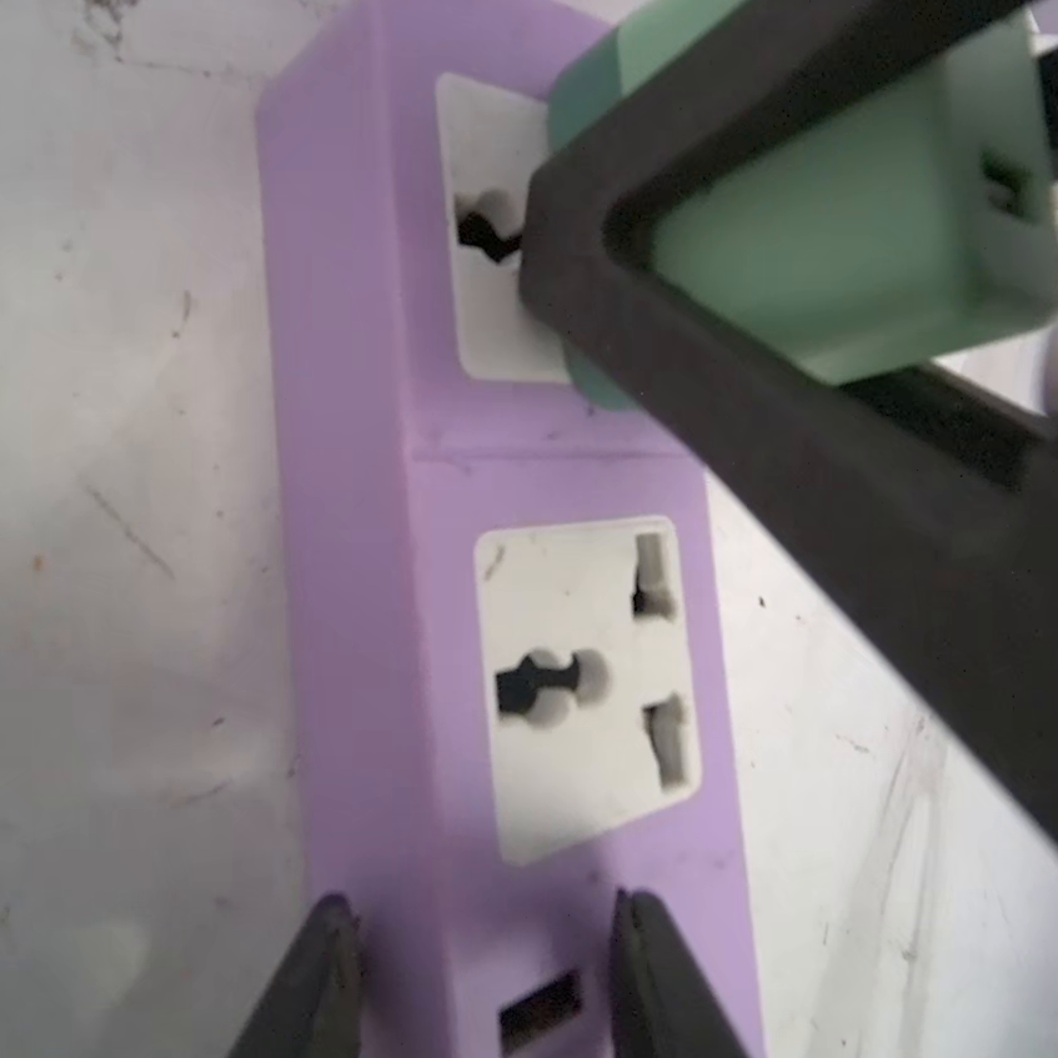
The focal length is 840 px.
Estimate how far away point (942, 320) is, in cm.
7.1
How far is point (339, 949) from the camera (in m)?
0.08
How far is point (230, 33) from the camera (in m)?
0.12
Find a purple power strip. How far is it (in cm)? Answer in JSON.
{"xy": [425, 456], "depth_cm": 9.1}
